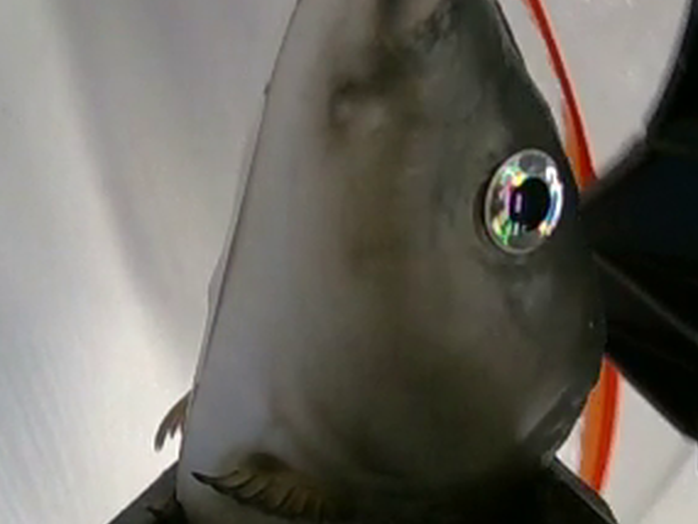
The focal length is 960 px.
Query: Give me the depth of the surface at column 591, row 33.
Result: 39.1 cm
Query: How far does the grey toy fish seen at column 390, row 304 lie from the point of view of this shot?
Result: 10.0 cm
Query: Tell me if the surface at column 194, row 290 is beyond 20 cm from the camera.
Result: yes
